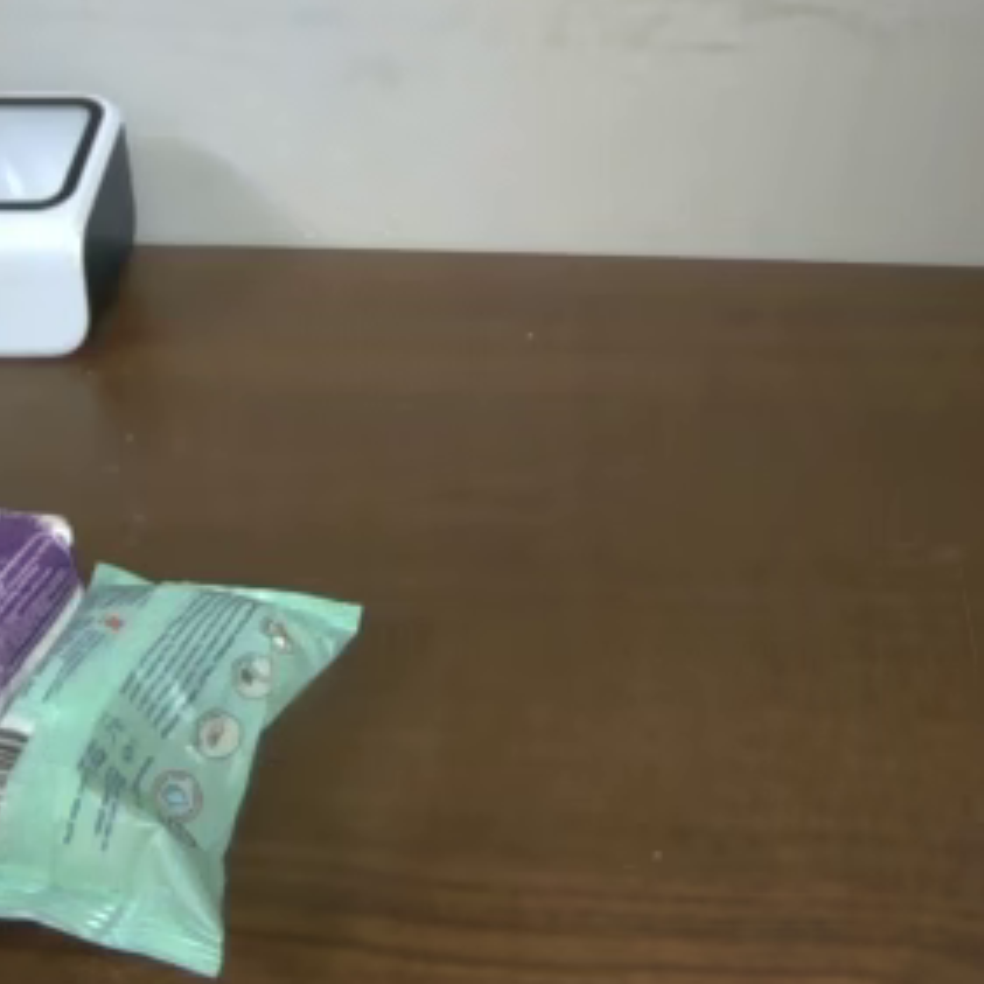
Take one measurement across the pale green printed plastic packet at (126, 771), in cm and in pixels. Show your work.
Real size ~ 9.6 cm
Endpoints: (63, 928), (201, 587)
Apparent size = sqrt((201 - 63)**2 + (928 - 587)**2) = 368 px
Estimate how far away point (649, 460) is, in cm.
45.3
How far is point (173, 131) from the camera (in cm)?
60.3
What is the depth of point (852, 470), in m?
0.45
